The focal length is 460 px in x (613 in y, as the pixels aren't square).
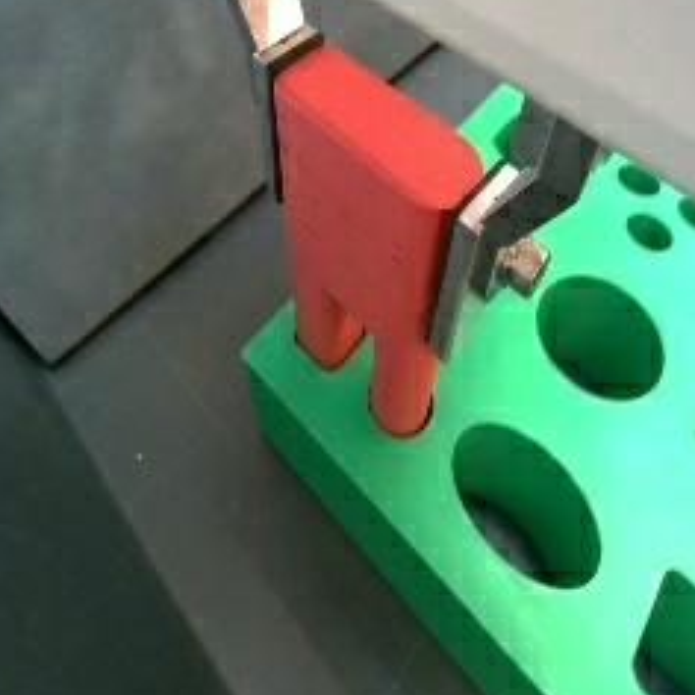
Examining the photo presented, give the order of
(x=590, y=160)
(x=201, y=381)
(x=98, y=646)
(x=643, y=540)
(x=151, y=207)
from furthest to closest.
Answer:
1. (x=151, y=207)
2. (x=201, y=381)
3. (x=643, y=540)
4. (x=98, y=646)
5. (x=590, y=160)

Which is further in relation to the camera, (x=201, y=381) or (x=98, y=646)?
(x=201, y=381)

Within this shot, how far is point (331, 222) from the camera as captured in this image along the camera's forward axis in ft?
0.47

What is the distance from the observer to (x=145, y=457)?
24.0cm

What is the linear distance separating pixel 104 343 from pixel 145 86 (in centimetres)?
12.4

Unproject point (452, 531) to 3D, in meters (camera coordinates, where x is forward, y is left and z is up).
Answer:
(0.168, -0.038, -0.050)

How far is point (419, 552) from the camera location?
0.17 metres

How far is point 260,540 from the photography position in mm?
219

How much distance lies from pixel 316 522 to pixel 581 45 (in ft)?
0.63

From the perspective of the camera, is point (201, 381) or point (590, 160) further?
point (201, 381)

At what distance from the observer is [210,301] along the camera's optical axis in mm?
289

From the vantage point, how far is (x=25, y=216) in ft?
0.82

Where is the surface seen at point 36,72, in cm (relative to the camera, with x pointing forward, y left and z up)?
(25.2, 17.6, 11.7)

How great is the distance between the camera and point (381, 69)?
1.301ft

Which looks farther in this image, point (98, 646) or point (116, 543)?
point (116, 543)

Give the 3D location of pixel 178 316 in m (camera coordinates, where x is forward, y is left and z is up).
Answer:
(0.284, 0.105, 0.014)

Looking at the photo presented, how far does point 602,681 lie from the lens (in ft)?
0.48

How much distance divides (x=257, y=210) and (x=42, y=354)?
15.1 cm

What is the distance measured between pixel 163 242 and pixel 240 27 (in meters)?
0.18

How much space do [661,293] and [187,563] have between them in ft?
0.79

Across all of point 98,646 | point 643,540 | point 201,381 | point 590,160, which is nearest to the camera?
point 590,160

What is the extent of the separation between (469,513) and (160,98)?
262mm

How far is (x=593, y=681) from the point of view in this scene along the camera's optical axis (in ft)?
0.48
